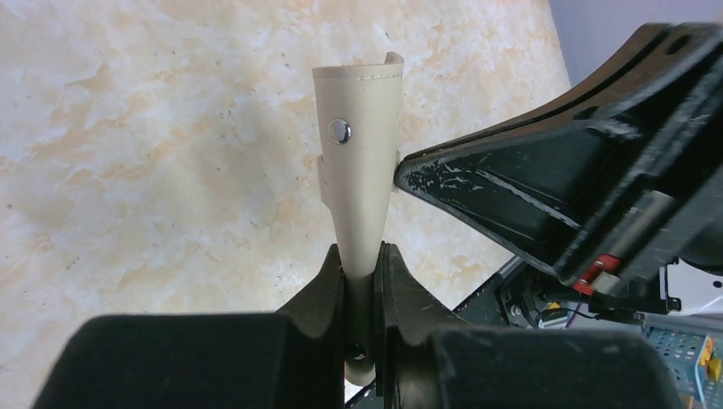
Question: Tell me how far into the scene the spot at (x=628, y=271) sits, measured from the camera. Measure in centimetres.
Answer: Looks like 13.7 cm.

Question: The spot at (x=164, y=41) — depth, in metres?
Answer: 0.260 m.

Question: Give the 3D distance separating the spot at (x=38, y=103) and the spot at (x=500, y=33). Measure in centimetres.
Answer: ~50.9 cm

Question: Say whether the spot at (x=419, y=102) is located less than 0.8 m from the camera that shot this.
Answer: yes

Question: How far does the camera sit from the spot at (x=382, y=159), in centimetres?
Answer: It's about 10.1 cm away.

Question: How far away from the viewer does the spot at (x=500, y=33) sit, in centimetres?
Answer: It's 50.6 cm away.

